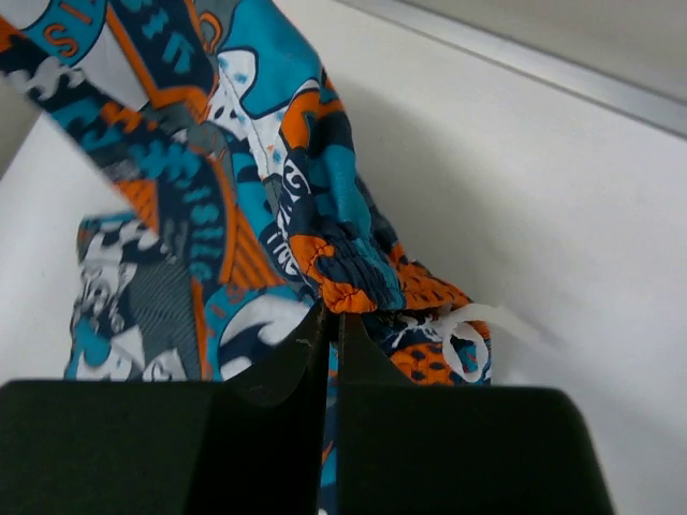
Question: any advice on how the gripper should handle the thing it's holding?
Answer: keep a firm pinch on the bunched part and lift slowly so the loose fabric doesn't slip or snag.

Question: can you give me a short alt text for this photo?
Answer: a black gripper pinching a colorful patterned piece of fabric above a pale surface.

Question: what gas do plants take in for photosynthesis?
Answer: carbon dioxide

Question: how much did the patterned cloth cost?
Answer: can't tell from a photo

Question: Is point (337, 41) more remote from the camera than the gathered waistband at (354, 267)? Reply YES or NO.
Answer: YES

